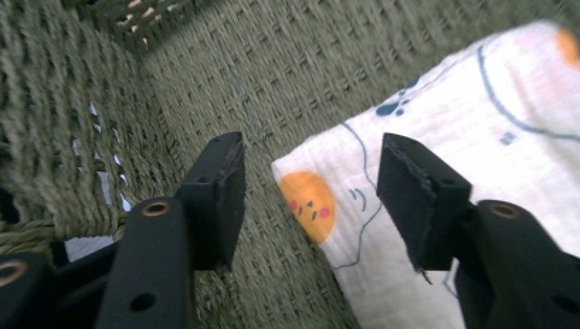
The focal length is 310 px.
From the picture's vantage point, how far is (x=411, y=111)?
0.130m

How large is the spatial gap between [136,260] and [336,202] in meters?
0.095

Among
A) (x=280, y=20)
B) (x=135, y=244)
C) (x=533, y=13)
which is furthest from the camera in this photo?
(x=280, y=20)

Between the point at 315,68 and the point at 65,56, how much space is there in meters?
0.130

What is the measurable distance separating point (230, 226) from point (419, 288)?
0.280ft

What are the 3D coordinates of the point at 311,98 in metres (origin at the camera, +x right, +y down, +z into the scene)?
(0.013, -0.039, 0.181)

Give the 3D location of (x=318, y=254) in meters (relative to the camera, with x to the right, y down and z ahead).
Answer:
(0.016, 0.050, 0.171)

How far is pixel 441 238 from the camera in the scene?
76 millimetres

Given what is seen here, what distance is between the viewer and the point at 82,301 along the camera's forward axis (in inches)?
2.49

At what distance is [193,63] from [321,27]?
0.089 m

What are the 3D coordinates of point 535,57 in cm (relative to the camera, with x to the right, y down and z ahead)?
(9.6, -4.2, 11.9)

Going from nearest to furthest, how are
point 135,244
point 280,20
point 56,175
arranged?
point 135,244
point 56,175
point 280,20

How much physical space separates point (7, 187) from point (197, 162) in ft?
0.215

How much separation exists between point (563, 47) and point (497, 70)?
2.2 centimetres

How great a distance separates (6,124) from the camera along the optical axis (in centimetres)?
10.7

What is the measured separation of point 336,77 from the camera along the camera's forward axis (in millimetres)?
178

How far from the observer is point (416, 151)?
9.0 centimetres

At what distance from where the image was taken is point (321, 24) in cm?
18.4

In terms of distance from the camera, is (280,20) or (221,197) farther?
(280,20)

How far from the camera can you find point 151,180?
0.547 feet

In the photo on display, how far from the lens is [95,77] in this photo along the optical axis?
16.5 centimetres

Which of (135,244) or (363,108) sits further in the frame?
(363,108)

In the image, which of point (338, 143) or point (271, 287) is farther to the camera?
point (271, 287)
